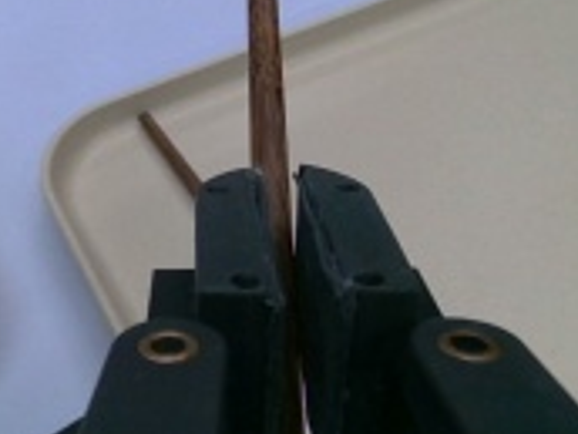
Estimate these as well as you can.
What's the distance to the surface at (62, 277) from the camera position?
218 millimeters
Which has the larger depth value, the surface at (290, 432) or the surface at (206, 58)?
the surface at (206, 58)
From this vantage point, how far off is the surface at (136, 45)?
288 millimeters
farther from camera: the surface at (445, 348) than the surface at (317, 11)? True or false?
false
the depth at the surface at (337, 344)?
80 millimeters
Now find how far the surface at (290, 432) is from the surface at (317, 11).
249 millimeters
